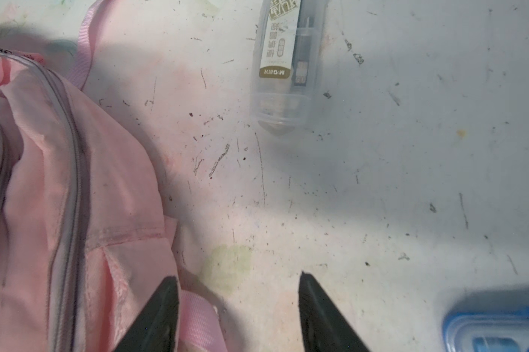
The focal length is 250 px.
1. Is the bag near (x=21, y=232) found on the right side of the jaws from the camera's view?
nope
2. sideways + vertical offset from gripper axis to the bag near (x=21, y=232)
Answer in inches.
It's 4.8 inches left and 0.9 inches down.
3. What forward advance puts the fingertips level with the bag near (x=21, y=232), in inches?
Estimated 2.0 inches.
